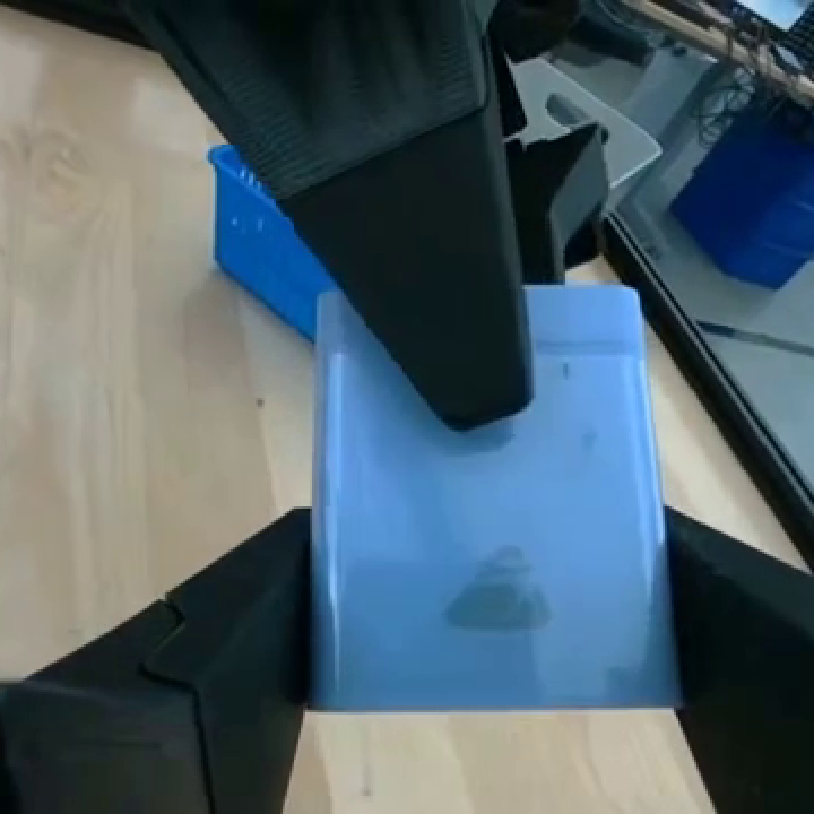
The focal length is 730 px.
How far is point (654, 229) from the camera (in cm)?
306.9
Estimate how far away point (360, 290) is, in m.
0.09
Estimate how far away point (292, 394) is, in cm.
31.8
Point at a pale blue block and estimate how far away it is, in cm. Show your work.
Location: (489, 557)
Endpoints: (314, 501), (658, 496)
Size in pixels = sqrt((658 - 314)^2 + (501 - 496)^2) = 344 px
True size: about 4.2 cm
Distance = focal length * true size / size in pixels = 730 * 4.2 / 344 = 8.9 cm
